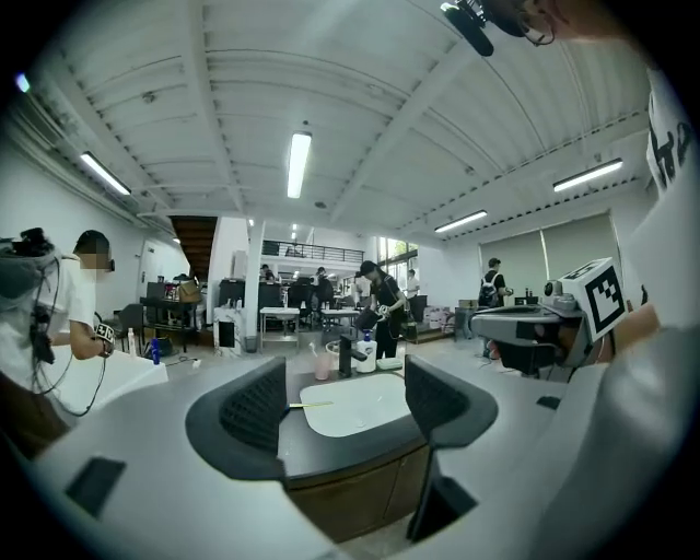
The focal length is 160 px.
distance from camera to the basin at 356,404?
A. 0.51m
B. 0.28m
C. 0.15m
A

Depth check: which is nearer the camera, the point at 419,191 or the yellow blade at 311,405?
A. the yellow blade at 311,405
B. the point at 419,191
A

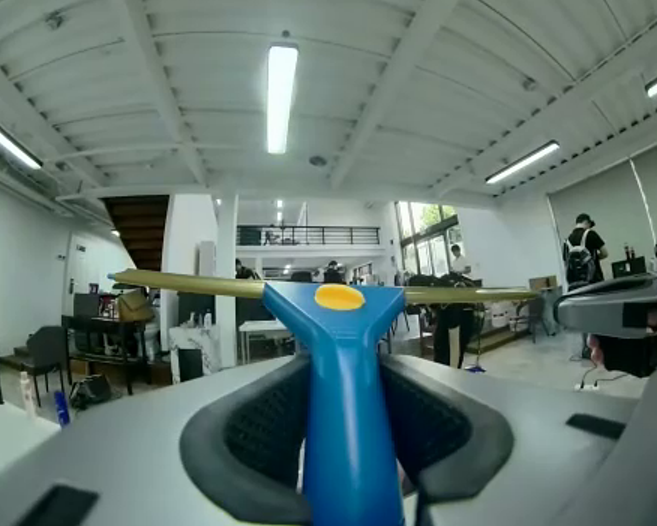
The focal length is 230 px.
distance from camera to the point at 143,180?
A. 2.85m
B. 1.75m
A

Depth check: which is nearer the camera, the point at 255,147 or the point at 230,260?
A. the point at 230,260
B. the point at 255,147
B

